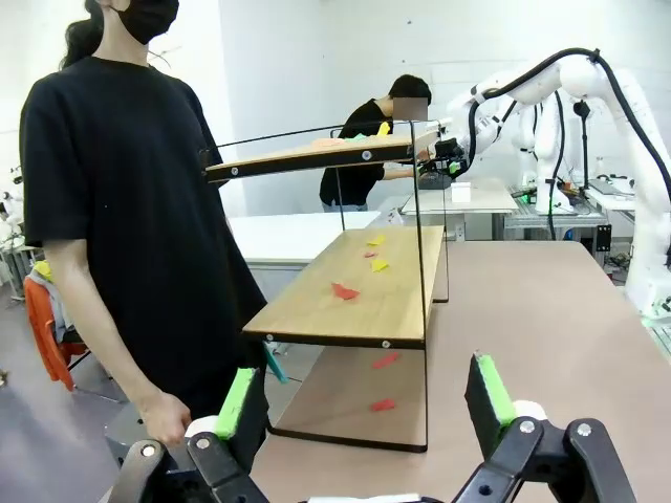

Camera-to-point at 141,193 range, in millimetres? ~543 millimetres.
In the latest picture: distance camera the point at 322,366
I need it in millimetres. ~594 millimetres.
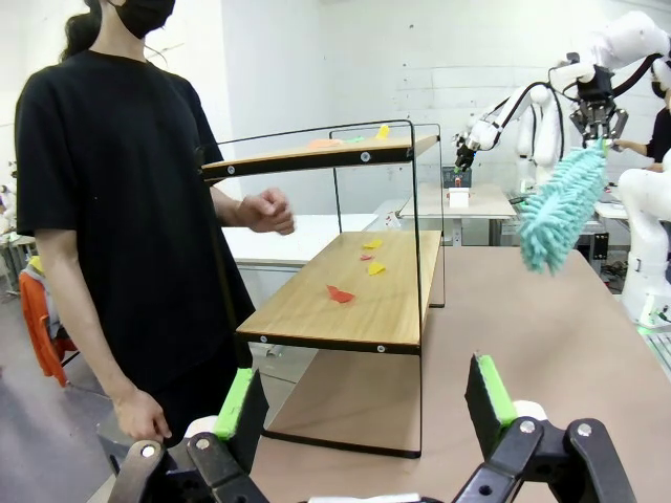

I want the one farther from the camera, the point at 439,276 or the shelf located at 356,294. The point at 439,276.
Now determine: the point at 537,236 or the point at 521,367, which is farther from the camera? The point at 521,367.
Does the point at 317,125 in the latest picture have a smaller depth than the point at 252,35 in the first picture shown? No.
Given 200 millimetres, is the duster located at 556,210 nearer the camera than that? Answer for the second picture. No.
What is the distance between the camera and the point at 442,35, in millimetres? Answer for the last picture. ~3018 millimetres.
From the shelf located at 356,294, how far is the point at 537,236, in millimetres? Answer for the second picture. ~239 millimetres.
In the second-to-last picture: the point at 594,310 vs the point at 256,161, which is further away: The point at 594,310.
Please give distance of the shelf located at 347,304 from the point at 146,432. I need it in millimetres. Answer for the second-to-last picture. ~1030 millimetres.
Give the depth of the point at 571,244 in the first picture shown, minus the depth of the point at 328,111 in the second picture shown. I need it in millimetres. -2448 millimetres.
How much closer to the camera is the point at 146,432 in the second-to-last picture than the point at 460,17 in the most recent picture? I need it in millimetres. 1852 millimetres.
